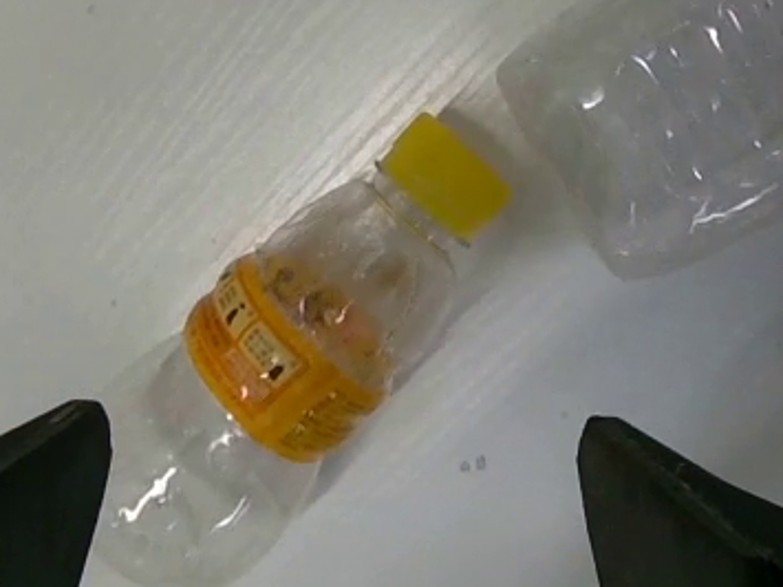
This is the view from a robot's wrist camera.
Which side border of the image, right or left, has less space between it and the yellow-labelled bottle at 230,415? Format: JSON
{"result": "left"}
If the picture were mirrored horizontally, on which side of the yellow cap at 431,162 would the yellow-labelled bottle at 230,415 show up, left or right? Format: JSON
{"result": "right"}
Rotating the picture 90 degrees counterclockwise, which would sit farther right, the yellow-labelled bottle at 230,415 or the yellow cap at 431,162? Format: JSON
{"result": "the yellow-labelled bottle"}
